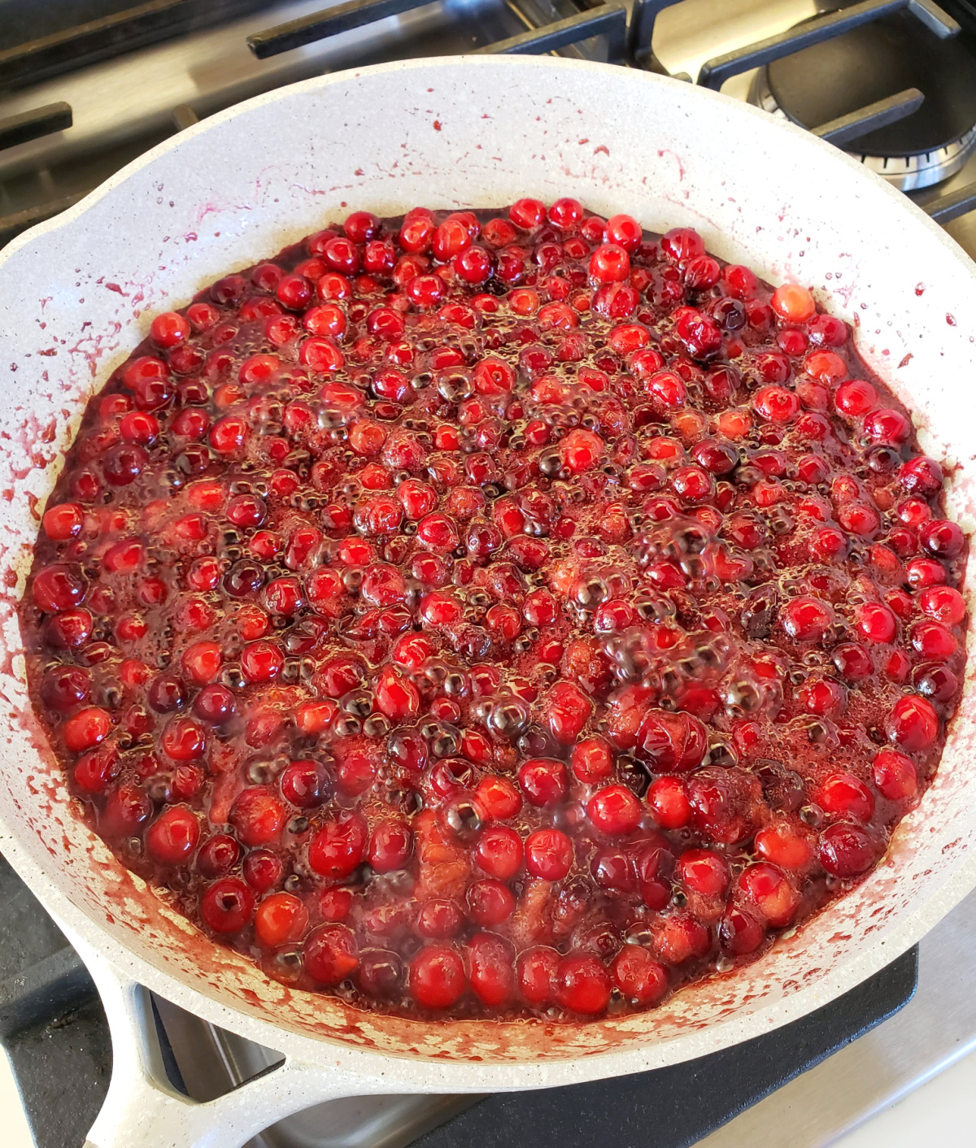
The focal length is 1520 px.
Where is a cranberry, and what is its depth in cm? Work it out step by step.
Pixel: (491, 969)
Opposite edges: (485, 932), (496, 1007)
Size in pixels = sqrt((496 - 485)^2 + (1007 - 932)^2) = 76 px
Real size ≈ 1.7 cm
Depth = focal length * real size / size in pixels = 1520 * 1.7 / 76 = 34.0 cm
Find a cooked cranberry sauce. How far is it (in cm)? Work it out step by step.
Pixel: (498, 612)
Opposite edges: (23, 612), (960, 612)
Size in pixels = 960 - 23 = 937 px
Real size ≈ 24.3 cm
Depth = focal length * real size / size in pixels = 1520 * 24.3 / 937 = 39.4 cm
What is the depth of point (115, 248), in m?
0.425
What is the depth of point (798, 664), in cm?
39.1
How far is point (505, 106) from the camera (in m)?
0.446
